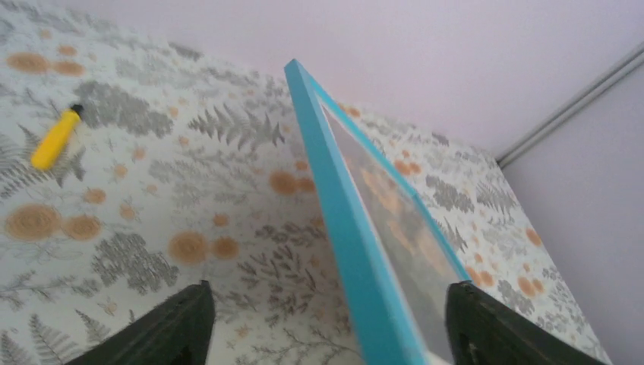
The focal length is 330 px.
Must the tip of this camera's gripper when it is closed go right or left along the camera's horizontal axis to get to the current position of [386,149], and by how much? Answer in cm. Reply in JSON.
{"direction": "right", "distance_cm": 13.0}

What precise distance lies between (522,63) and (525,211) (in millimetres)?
377

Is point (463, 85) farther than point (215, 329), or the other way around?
point (463, 85)

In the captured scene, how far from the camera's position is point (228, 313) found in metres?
0.351

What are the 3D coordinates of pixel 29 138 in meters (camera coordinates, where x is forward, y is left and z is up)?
(0.365, 0.330, 0.049)

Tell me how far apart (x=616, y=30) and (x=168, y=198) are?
0.871 metres

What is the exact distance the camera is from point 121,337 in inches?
2.46

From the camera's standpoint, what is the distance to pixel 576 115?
78.6 cm

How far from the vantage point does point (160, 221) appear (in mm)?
377

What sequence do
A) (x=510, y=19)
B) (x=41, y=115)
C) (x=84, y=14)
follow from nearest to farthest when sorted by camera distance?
(x=41, y=115) < (x=84, y=14) < (x=510, y=19)

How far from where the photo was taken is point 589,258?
0.699 meters

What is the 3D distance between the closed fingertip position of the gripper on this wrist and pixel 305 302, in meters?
0.325

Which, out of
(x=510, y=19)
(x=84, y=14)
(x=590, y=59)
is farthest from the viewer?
(x=590, y=59)

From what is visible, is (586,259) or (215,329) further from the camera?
(586,259)

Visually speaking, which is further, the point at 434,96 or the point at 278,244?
the point at 434,96

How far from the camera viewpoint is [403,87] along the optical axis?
0.709 meters

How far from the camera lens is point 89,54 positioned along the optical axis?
476mm

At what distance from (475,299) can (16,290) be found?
0.372 m

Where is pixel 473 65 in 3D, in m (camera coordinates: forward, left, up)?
(0.678, -0.312, 0.241)

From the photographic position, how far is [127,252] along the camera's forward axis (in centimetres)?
34.2

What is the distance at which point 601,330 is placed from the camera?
0.655 m

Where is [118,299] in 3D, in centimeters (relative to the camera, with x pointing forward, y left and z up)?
(31.3, 19.7, -11.3)

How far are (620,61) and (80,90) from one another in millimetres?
1015

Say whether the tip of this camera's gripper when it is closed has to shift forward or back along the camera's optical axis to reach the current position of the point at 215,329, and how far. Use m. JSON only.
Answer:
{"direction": "forward", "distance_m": 0.240}

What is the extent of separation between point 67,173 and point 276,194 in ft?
0.814

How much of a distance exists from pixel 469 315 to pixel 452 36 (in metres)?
0.654

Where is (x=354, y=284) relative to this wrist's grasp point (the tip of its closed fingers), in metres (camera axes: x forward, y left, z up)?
(0.064, -0.013, -0.015)
